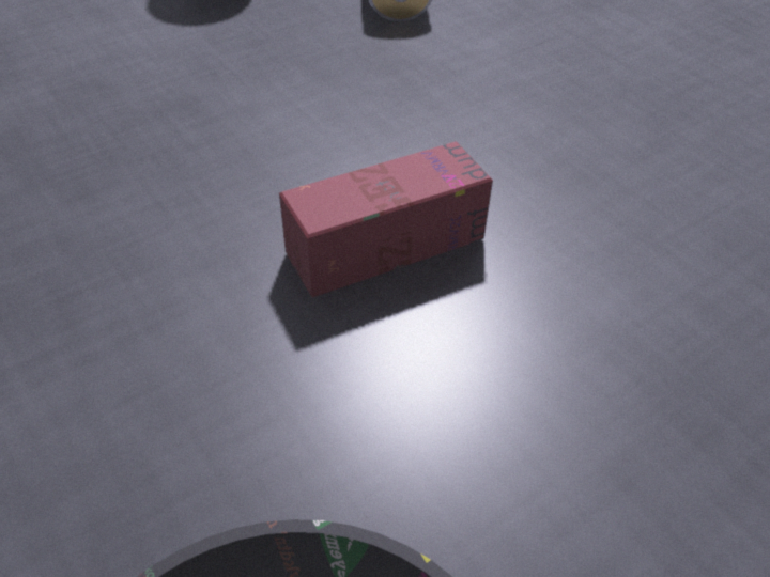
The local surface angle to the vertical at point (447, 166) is 90 deg.
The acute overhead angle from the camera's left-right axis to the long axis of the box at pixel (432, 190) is 27 deg.
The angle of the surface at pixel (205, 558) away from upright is 15 deg.
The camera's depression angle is 46 deg.
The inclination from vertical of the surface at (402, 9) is 0 deg.
